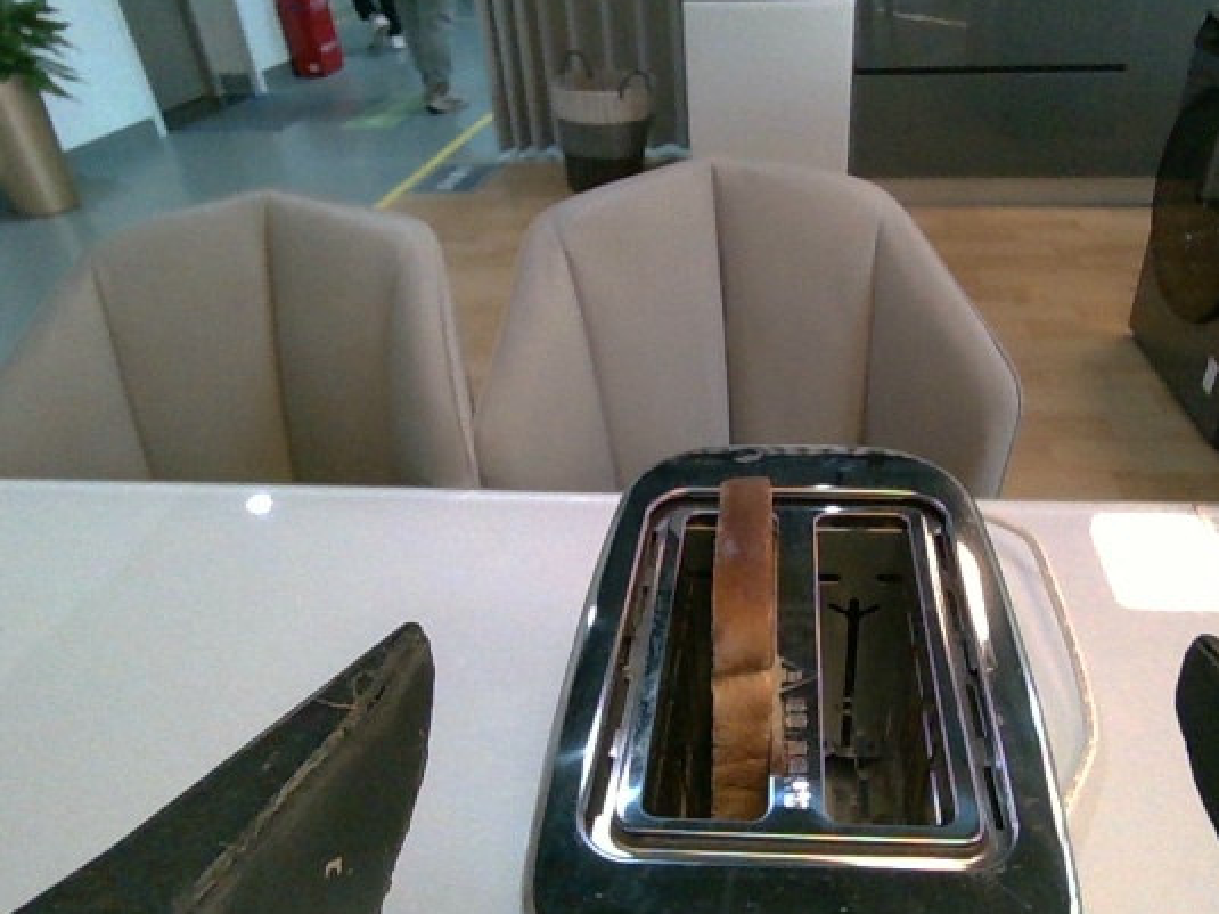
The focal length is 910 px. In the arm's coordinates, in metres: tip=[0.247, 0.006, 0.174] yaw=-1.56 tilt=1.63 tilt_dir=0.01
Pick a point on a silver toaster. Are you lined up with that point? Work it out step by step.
Silver toaster: at (798, 803)
Going straight down, the gripper lands: below the image
Gap right in the image ≈ 0.007 m
Gap up in the image ≈ 0.105 m
Image right, in the arm's axes = (cos(yaw), sin(yaw)) = (cos(-1.56), sin(-1.56)) = (0.011, -1.000)
Image up, in the arm's axes = (-sin(yaw), cos(yaw)) = (1.000, 0.011)
Move = gap right * image right + gap up * image up = 0.007 * (0.011, -1.000) + 0.105 * (1.000, 0.011) = (0.105, -0.006) m
Goal = tip + move = (0.247, 0.006) + (0.105, -0.006) = (0.352, 0.000) m
Length of the move = sqrt(0.105^2 + (-0.006)^2) = 0.105 m
Lined up (within 0.02 m)? 0.105 >= 0.02, so no
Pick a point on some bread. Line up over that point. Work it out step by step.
Bread: at (746, 643)
Going straight down, the gripper lands: below the image
Gap right in the image ≈ -0.006 m
Gap up in the image ≈ 0.146 m
Image right, in the arm's axes = (cos(yaw), sin(yaw)) = (cos(-1.56), sin(-1.56)) = (0.011, -1.000)
Image up, in the arm's axes = (-sin(yaw), cos(yaw)) = (1.000, 0.011)
Move = gap right * image right + gap up * image up = -0.006 * (0.011, -1.000) + 0.146 * (1.000, 0.011) = (0.146, 0.008) m
Goal = tip + move = (0.247, 0.006) + (0.146, 0.008) = (0.393, 0.014) m
Length of the move = sqrt(0.146^2 + 0.008^2) = 0.146 m
Already lined up (within 0.02 m)? 0.146 >= 0.02, so no
